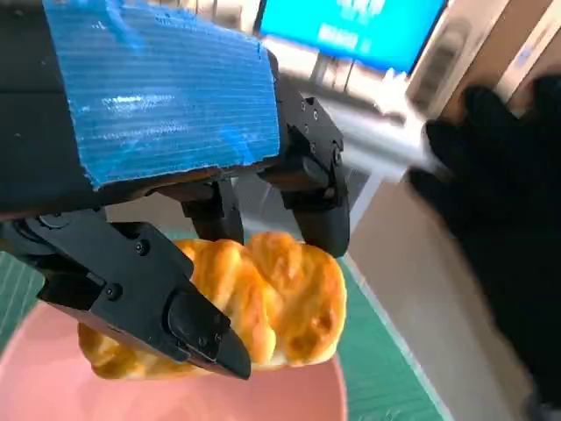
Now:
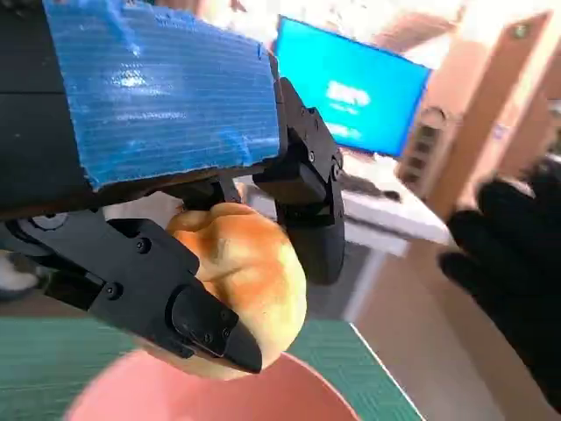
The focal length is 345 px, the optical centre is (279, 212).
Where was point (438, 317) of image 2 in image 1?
[429, 243]
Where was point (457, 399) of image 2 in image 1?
[434, 316]
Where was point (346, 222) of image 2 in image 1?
[346, 144]
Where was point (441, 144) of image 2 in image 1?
[457, 65]
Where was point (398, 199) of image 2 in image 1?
[402, 122]
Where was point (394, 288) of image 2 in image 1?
[390, 214]
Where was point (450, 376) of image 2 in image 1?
[432, 296]
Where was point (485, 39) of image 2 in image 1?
out of view
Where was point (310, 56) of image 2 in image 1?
out of view
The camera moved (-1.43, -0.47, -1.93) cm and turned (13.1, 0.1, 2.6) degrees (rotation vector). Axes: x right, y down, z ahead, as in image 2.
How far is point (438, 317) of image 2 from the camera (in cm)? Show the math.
In image 1: (429, 243)
Lens distortion: small
Corrected for the turn = (429, 243) rotated by (-13.1, -0.1, -2.6) degrees = (438, 318)
Parallax in y = 318 - 317 = 1 px, too small to triangulate
Depth by eye: about 218.0 cm
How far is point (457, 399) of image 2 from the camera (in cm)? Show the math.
In image 1: (434, 316)
Lens distortion: small
Corrected for the turn = (434, 316) rotated by (-13.1, -0.1, -2.6) degrees = (456, 402)
Parallax in y = 402 - 399 = 3 px, too small to triangulate
Depth by eye: about 155.6 cm
